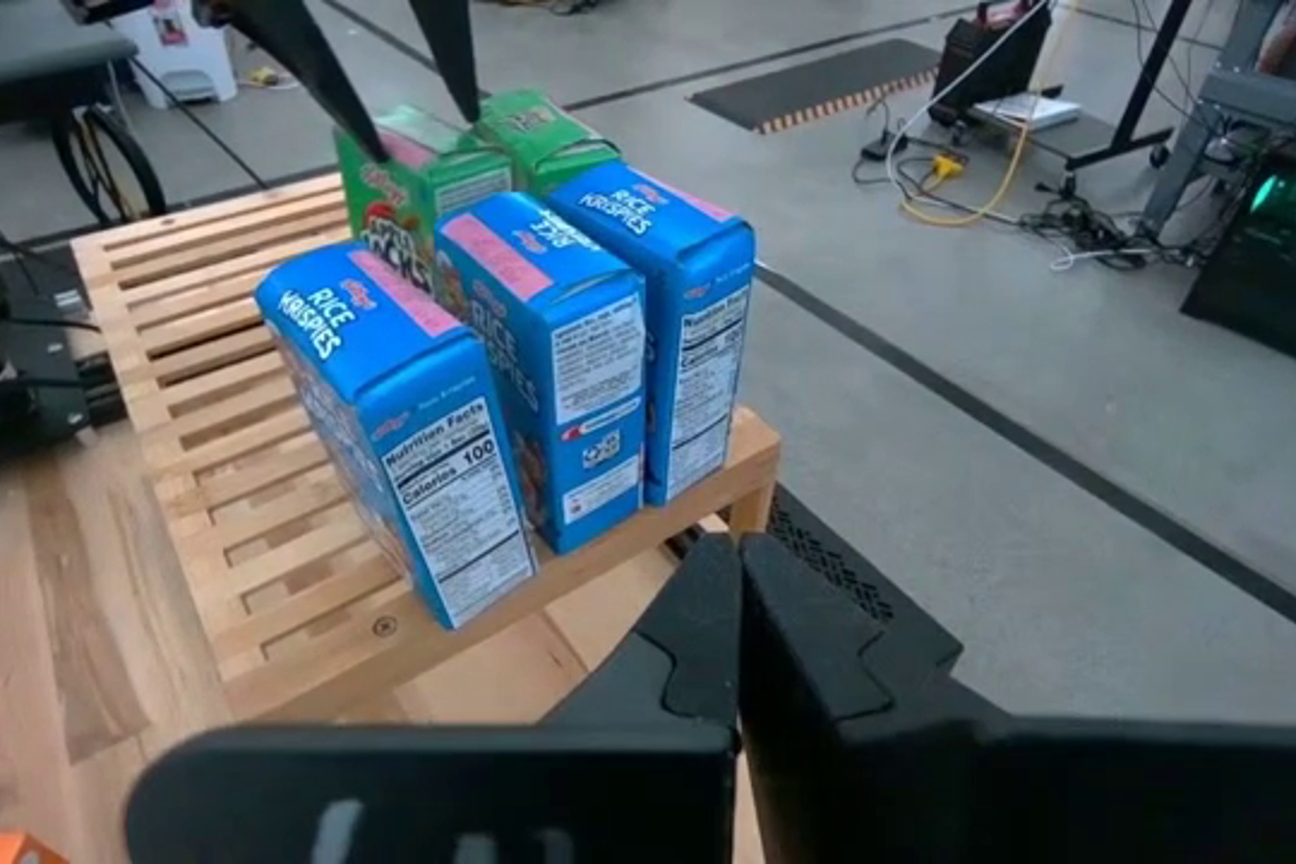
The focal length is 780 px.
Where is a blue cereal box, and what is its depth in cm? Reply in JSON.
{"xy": [387, 363], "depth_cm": 21.3}
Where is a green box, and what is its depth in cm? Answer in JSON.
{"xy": [553, 145], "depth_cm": 31.8}
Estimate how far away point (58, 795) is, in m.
0.405
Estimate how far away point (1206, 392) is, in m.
2.040
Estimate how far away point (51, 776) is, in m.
0.412
